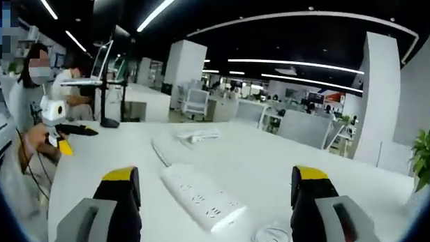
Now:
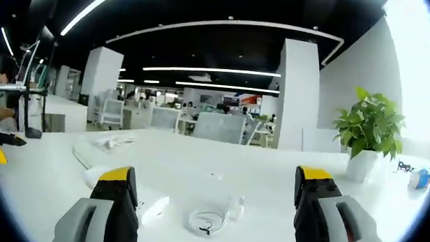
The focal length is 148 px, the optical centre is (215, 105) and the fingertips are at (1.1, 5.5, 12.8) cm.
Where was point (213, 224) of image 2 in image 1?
out of view
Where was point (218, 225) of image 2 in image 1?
out of view
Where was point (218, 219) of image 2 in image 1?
[284, 238]
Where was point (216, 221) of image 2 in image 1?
[282, 240]
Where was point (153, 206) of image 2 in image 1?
[228, 216]
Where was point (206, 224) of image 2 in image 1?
out of view
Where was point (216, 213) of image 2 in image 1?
[285, 230]
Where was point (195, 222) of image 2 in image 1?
[262, 237]
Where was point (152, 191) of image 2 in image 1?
[229, 197]
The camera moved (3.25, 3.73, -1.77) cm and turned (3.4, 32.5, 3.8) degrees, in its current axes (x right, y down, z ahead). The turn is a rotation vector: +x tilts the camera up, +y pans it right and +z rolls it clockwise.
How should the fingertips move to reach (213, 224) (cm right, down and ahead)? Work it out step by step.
Match in image 1: out of view, so can't triangulate
Estimated depth ≈ 19.6 cm
Right of the camera ≈ -0.4 cm
Down from the camera ≈ 20.9 cm
From the fingertips = (right, down, depth) - fingertips = (-0.4, 20.9, 19.6) - (1.1, 5.5, 12.8) = (-1.5, 15.4, 6.8) cm
Is that point where the fingertips would close? no
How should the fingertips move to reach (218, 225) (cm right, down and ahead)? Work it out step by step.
Match in image 1: out of view, so can't triangulate
Estimated depth ≈ 19.3 cm
Right of the camera ≈ 0.5 cm
Down from the camera ≈ 20.8 cm
From the fingertips = (right, down, depth) - fingertips = (0.5, 20.8, 19.3) - (1.1, 5.5, 12.8) = (-0.6, 15.3, 6.5) cm
Is that point where the fingertips would close? no
